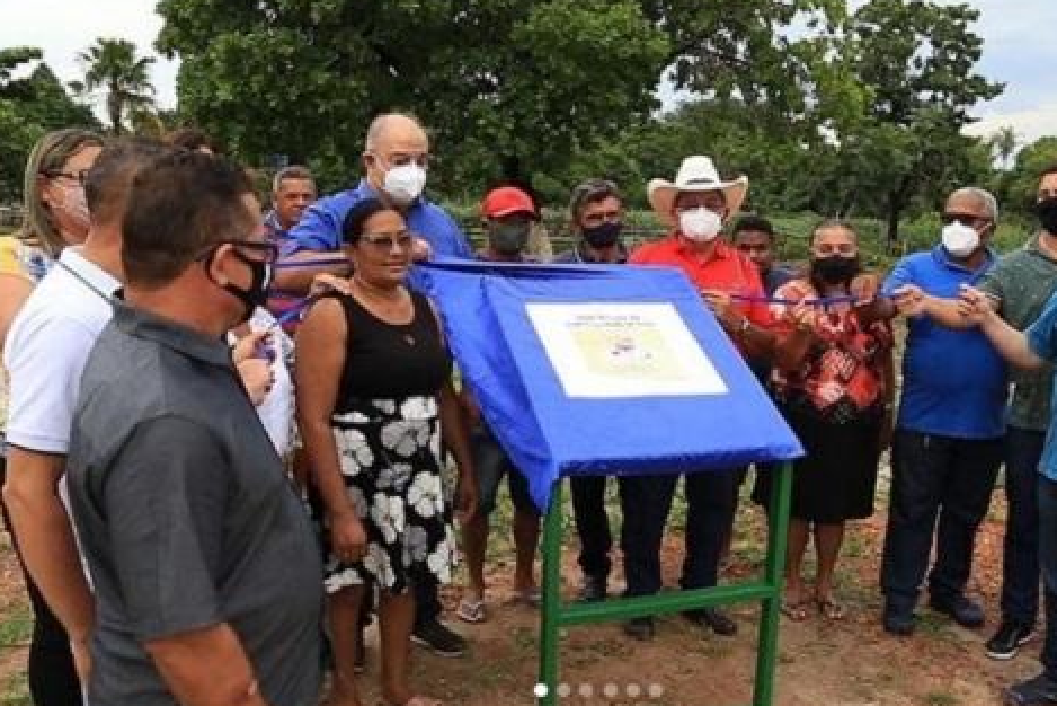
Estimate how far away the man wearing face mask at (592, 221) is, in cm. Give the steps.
Opposite edges: (593, 179), (593, 263)
Actual span ≈ 33.7 cm
Apparent span = 263 − 179 = 84 px
Focal length ≈ 990 px
Depth = focal length × actual span ÷ apparent span = 990 × 33.7 ÷ 84 = 397.2 cm
